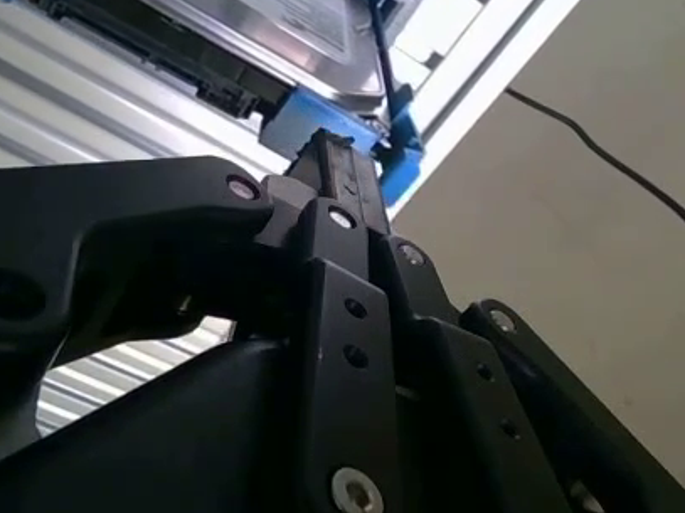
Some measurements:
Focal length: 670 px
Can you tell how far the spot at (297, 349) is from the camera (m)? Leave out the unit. 0.088
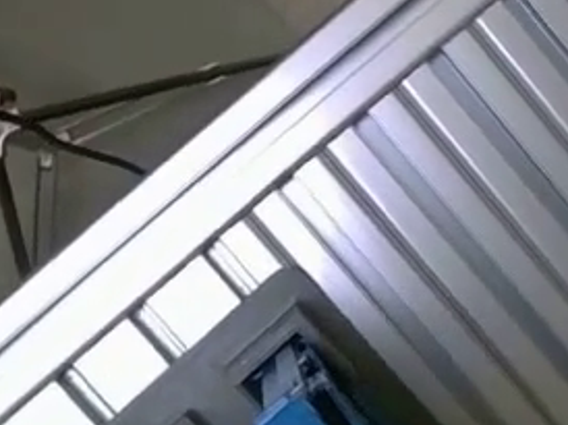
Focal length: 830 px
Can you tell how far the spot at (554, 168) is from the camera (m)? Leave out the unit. 0.341
